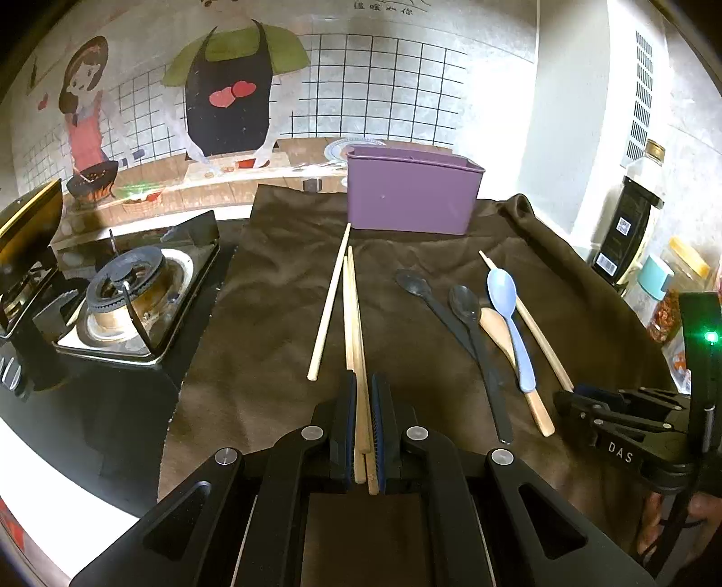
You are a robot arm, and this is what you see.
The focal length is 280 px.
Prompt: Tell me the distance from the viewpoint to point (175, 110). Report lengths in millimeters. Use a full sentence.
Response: The estimated depth of point (175, 110) from the camera is 317 millimeters.

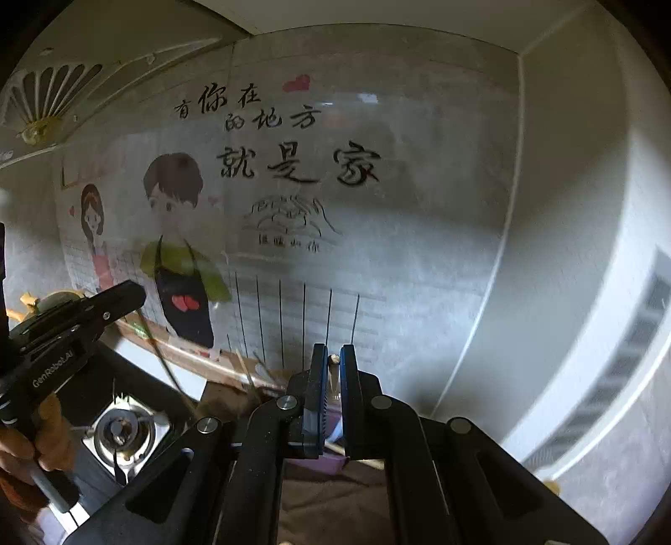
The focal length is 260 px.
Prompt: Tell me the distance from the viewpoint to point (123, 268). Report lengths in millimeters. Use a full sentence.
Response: The estimated depth of point (123, 268) from the camera is 498 millimeters.

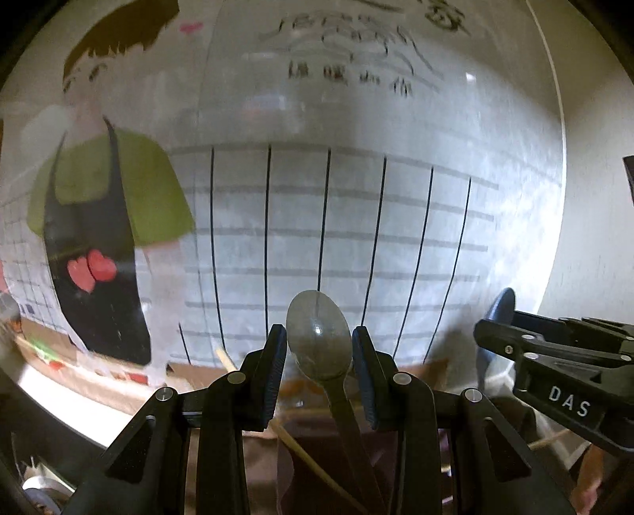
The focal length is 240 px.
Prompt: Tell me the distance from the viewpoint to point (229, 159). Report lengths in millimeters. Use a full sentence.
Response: The estimated depth of point (229, 159) from the camera is 148 millimeters.

